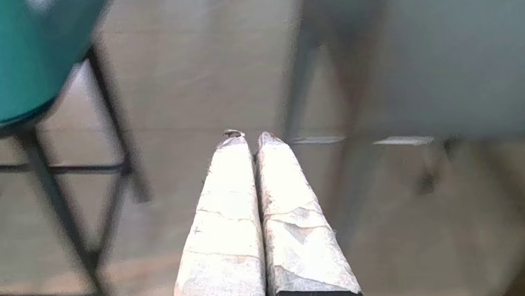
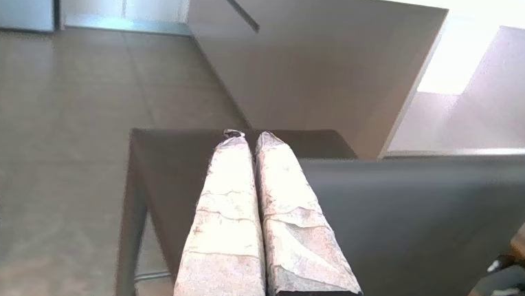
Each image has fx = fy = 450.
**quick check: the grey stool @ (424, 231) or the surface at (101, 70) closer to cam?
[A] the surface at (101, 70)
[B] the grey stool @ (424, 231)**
[B] the grey stool @ (424, 231)

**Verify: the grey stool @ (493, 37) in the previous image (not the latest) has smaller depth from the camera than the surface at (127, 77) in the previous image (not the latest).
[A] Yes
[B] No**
[A] Yes

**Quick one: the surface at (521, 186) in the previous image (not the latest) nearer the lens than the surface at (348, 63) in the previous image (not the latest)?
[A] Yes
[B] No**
[B] No

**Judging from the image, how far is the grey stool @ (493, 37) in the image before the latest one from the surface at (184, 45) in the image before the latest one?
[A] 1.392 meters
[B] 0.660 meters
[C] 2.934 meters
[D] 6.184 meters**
[A] 1.392 meters

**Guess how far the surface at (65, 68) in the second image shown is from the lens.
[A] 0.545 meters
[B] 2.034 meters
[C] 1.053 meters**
[B] 2.034 meters

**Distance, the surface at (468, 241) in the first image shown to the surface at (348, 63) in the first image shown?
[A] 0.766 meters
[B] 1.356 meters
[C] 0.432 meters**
[A] 0.766 meters

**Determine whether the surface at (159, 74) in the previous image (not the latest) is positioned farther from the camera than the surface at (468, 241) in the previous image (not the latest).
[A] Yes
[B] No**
[A] Yes

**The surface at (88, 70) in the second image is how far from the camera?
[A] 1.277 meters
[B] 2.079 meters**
[B] 2.079 meters

